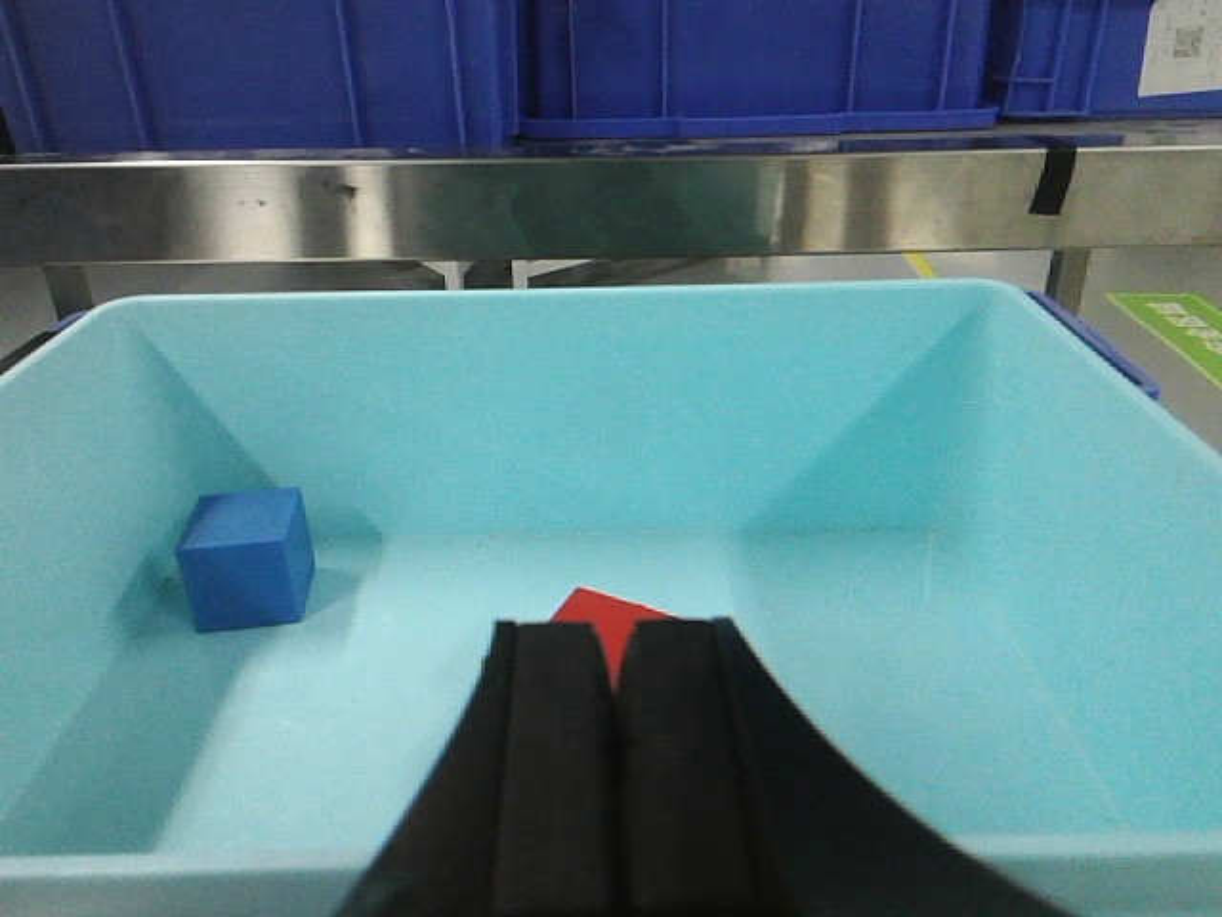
Query: Quick check: is the blue cube seen at (247, 558) too wide for fingers that open to 4 inches? Write 1 for yes and 0 for no.
Result: 0
Query: Going by the photo, to move the blue cube seen at (247, 558) to where the light blue tub seen at (1072, 480) is, would you go right or left?
Result: Right
